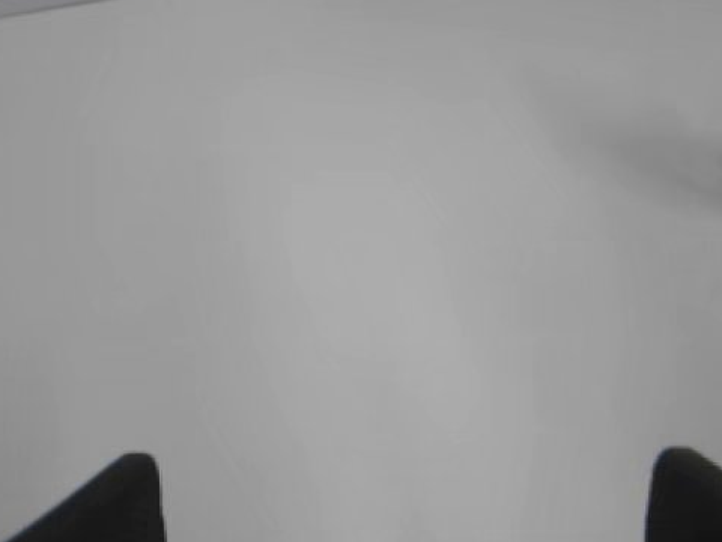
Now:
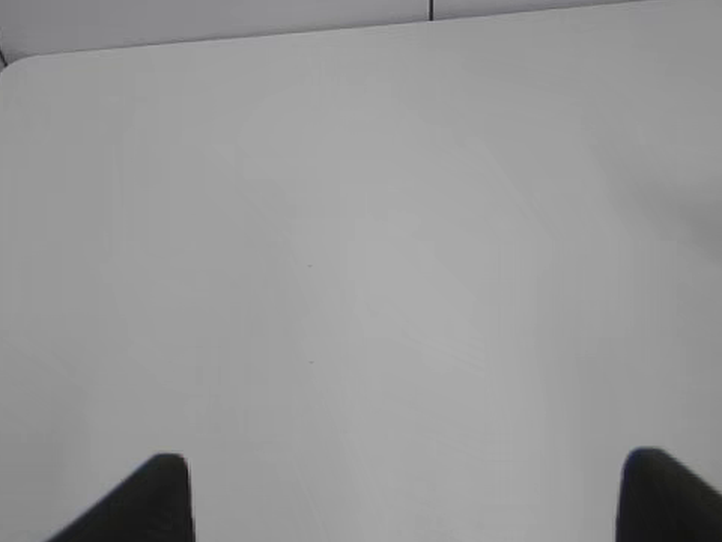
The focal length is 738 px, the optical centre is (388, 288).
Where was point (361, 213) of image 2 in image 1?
[287, 177]
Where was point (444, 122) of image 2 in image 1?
[365, 72]
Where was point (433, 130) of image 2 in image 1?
[355, 82]
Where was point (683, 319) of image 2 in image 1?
[622, 259]
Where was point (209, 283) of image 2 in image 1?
[133, 269]
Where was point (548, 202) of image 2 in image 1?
[479, 149]
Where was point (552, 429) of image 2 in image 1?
[502, 386]
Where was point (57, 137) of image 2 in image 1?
out of view
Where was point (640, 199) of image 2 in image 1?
[570, 138]
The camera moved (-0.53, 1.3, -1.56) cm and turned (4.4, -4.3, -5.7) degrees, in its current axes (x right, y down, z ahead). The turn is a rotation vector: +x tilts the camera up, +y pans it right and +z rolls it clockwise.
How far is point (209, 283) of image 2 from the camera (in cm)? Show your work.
In image 1: (133, 269)
Lens distortion: small
Without the rotation = (133, 269) rotated by (-4.4, 4.3, 5.7) degrees = (194, 303)
Disparity in y = 303 − 283 = 20 px
Pixels from centre = 303 − 288 = 15 px
Depth = (focal length × move down − pixels from centre × move ahead) / disparity = (738 × 1.3 − 15 × (-1.56)) / 20 = (959.4 − (-23.4)) / 20 = 982.8 / 20 = 49.1 cm
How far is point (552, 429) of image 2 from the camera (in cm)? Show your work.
In image 1: (502, 386)
Lens distortion: small
Without the rotation = (502, 386) rotated by (-4.4, 4.3, 5.7) degrees = (548, 460)
Disparity in y = 460 − 429 = 31 px
Pixels from centre = 460 − 288 = 172 px
Depth = (focal length × move down − pixels from centre × move ahead) / disparity = (738 × 1.3 − 172 × (-1.56)) / 31 = (959.4 − (-268.32)) / 31 = 1227.72 / 31 = 39.6 cm
